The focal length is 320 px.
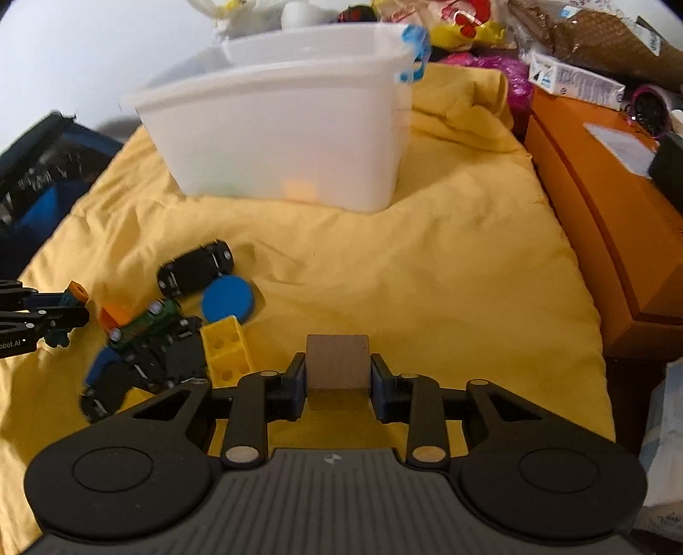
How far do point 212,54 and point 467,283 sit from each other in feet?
1.284

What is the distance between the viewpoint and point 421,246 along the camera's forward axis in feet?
0.742

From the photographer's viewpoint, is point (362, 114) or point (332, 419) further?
point (362, 114)

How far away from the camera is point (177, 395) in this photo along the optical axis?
7.8 cm

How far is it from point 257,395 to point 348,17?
59.0cm

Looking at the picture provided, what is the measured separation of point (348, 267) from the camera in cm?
22.6

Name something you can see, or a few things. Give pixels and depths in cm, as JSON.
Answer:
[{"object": "studded brick", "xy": [226, 348], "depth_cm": 17.5}, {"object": "cloth", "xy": [427, 278], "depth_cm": 20.8}, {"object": "wooden cube", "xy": [337, 363], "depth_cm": 12.3}, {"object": "box", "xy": [598, 214], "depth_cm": 17.8}, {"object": "bin", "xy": [282, 141], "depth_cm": 22.6}, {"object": "disc", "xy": [229, 298], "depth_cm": 21.0}]

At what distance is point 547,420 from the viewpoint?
6.1 centimetres

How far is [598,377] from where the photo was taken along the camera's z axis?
141 millimetres

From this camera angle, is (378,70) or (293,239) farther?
(293,239)

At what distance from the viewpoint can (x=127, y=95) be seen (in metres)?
0.215

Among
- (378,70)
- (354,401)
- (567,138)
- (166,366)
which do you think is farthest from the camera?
(567,138)

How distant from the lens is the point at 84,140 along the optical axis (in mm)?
535

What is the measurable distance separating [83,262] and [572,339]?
44.5cm

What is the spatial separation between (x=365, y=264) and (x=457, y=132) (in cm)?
20.0

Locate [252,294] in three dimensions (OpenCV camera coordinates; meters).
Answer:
(-0.060, 0.005, 0.214)

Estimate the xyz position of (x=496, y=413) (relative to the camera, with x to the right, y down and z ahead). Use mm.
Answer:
(39, 31, 68)

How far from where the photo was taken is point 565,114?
214 millimetres
